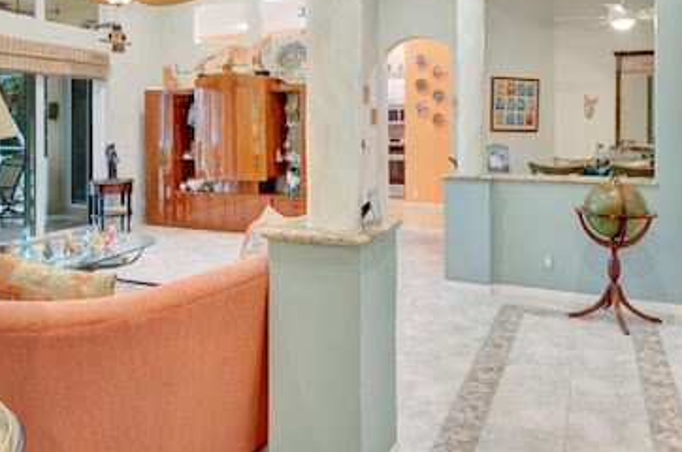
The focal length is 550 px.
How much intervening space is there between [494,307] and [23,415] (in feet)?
10.5

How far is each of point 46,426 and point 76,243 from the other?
2779 millimetres

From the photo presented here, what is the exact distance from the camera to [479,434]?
8.16 feet

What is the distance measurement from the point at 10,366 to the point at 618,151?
6.92m

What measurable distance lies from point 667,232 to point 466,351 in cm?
178

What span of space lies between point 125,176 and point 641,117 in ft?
23.3

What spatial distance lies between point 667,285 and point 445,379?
6.67 feet

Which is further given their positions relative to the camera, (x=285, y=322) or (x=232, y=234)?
(x=232, y=234)

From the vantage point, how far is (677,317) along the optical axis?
3.90m

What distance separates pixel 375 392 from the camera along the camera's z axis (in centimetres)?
202

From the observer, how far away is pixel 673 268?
392cm

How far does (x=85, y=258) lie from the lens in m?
3.90

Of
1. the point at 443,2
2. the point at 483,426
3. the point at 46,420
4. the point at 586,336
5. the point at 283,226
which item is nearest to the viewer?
the point at 46,420

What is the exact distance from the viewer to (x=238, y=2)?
7410 millimetres

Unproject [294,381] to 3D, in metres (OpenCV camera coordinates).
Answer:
(-0.16, 0.53, 2.02)

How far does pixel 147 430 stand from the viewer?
1839 mm

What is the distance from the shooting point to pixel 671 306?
396 centimetres

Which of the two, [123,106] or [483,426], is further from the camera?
[123,106]

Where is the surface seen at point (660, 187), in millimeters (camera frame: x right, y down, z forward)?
(2237, -282, 3865)

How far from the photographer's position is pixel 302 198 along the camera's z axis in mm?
7082

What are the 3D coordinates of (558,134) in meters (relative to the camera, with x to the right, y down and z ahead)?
(3.05, -1.30, 7.66)

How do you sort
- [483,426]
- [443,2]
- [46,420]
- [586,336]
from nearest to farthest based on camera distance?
1. [46,420]
2. [483,426]
3. [586,336]
4. [443,2]

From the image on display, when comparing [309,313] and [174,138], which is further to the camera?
[174,138]
